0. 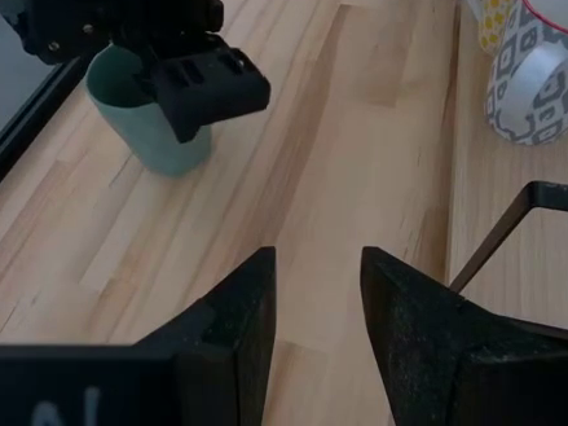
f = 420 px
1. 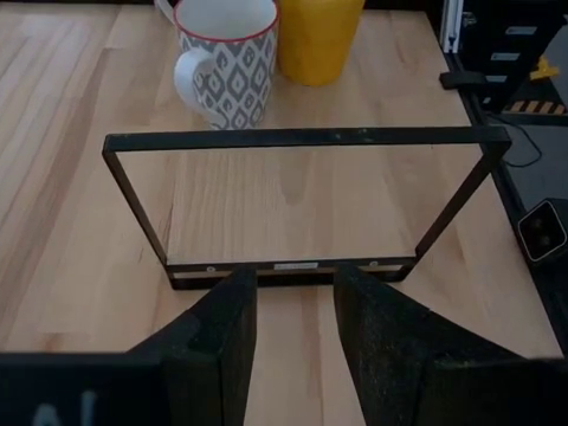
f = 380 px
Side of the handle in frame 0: right.
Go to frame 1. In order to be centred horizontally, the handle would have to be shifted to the right.
